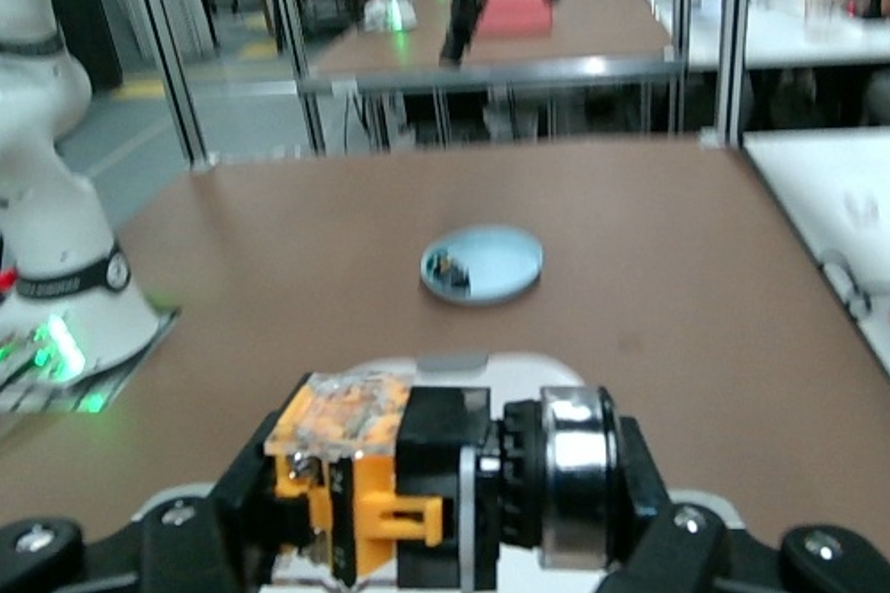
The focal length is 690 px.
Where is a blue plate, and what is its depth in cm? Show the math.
Pixel: (482, 265)
Edge pixels: (421, 265), (540, 265)
Span in pixels = 540 - 421 = 119 px
Real span: about 17.5 cm
Distance = focal length * real span / span in pixels = 690 * 17.5 / 119 = 101.5 cm
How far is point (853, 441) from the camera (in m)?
0.695
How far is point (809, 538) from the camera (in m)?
0.105
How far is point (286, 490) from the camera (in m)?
0.124
